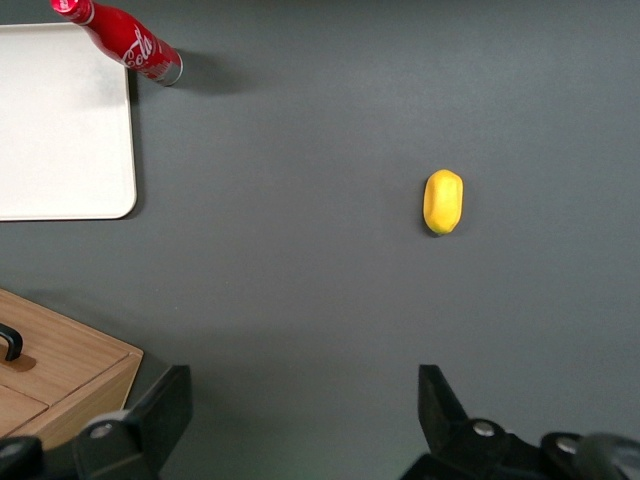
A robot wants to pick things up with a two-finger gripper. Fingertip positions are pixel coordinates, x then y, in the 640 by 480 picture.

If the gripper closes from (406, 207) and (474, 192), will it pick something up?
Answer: Yes

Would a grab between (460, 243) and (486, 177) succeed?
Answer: No

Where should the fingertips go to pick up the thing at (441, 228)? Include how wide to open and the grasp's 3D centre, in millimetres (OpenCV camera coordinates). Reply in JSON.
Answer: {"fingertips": [[416, 202], [465, 202]], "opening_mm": 63, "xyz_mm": [151, -50, 500]}

